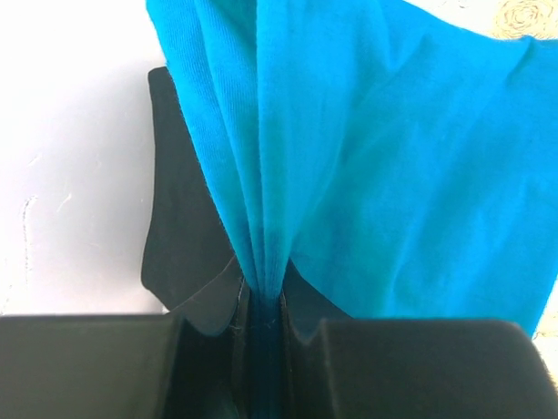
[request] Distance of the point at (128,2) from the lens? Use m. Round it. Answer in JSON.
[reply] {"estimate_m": 0.30}
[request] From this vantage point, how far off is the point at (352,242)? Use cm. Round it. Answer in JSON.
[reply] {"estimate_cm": 17}
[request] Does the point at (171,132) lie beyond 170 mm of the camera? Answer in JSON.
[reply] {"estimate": true}
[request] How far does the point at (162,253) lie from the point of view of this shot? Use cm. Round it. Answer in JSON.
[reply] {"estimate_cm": 32}
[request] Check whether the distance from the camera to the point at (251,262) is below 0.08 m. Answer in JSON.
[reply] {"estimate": false}
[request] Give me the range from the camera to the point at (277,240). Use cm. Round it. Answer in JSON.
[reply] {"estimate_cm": 11}
